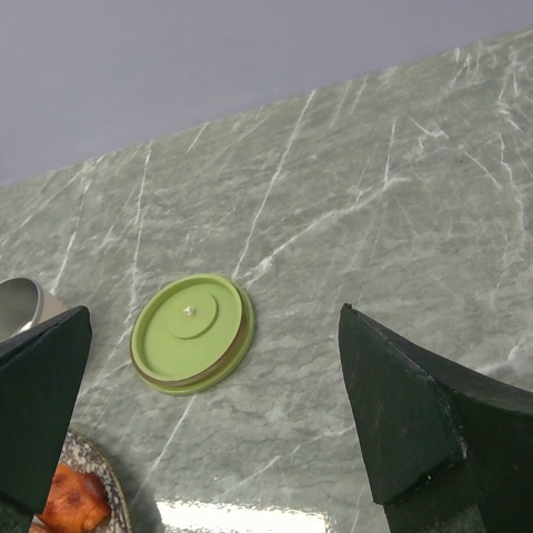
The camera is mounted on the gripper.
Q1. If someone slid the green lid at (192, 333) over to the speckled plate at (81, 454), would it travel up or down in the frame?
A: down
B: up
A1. A

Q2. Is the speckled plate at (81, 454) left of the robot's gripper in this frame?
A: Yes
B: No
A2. A

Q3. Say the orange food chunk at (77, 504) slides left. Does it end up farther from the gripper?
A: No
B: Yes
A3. B

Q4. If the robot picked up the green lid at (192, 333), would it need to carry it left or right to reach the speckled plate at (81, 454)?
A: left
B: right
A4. A

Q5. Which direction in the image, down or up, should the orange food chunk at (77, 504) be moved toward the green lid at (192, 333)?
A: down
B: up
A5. B

